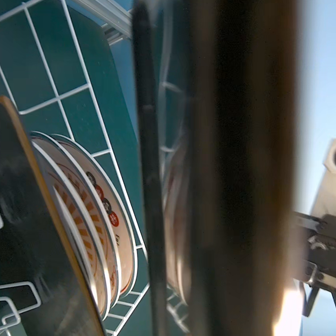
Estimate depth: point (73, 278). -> The distance between the lens and point (73, 278) is 14.5 cm.
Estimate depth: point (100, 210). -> The distance between the lens and point (100, 210) is 22.4 cm.
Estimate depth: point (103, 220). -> The distance between the lens and point (103, 220) is 22.2 cm.
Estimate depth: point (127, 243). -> The distance between the lens and point (127, 243) is 24.6 cm.
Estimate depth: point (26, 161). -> The distance between the lens and point (26, 161) is 14.2 cm.
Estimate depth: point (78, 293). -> The distance between the lens and point (78, 293) is 14.8 cm.
